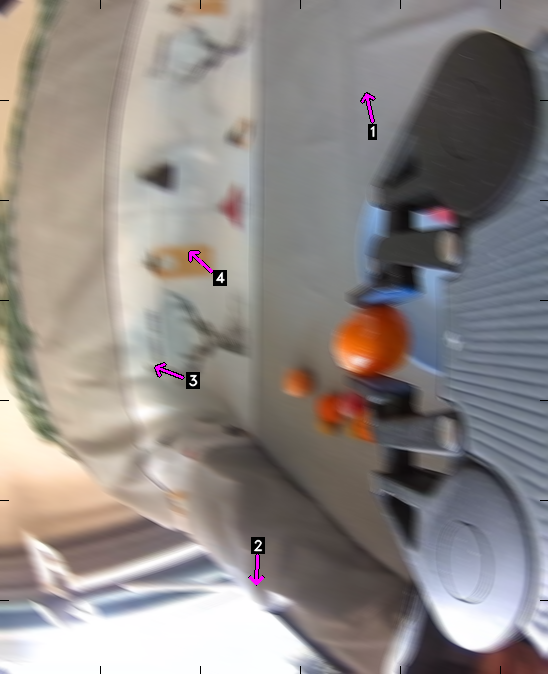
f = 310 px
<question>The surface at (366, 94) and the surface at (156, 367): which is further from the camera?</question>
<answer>surface at (156, 367)</answer>
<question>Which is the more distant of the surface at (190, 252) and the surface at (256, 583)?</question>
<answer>surface at (190, 252)</answer>
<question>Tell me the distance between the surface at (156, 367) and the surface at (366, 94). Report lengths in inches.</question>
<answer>22.9</answer>
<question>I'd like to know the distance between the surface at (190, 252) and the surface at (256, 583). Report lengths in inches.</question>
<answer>21.9</answer>
